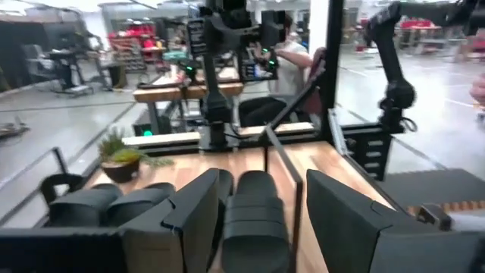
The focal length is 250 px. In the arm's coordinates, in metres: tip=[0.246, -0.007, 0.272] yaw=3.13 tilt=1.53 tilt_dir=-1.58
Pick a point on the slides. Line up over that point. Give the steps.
Slides: pixel (254, 216)
Going straight down, the gripper lands: below the image
Offset right in the image: about -0.008 m
Offset up in the image: about 0.197 m
Image right, in the arm's axes = (cos(yaw), sin(yaw)) = (cos(3.13), sin(3.13)) = (-1.000, 0.012)
Image up, in the arm's axes = (-sin(yaw), cos(yaw)) = (-0.012, -1.000)
Move = offset right * image right + offset up * image up = -0.008 * (-1.000, 0.012) + 0.197 * (-0.012, -1.000) = (0.006, -0.197) m
Target = tip + move = (0.246, -0.007) + (0.006, -0.197) = (0.252, -0.204) m
Length of the move = sqrt(0.006^2 + (-0.197)^2) = 0.197 m
Lined up to begin with (within 0.02 m)? 0.197 >= 0.02, so no
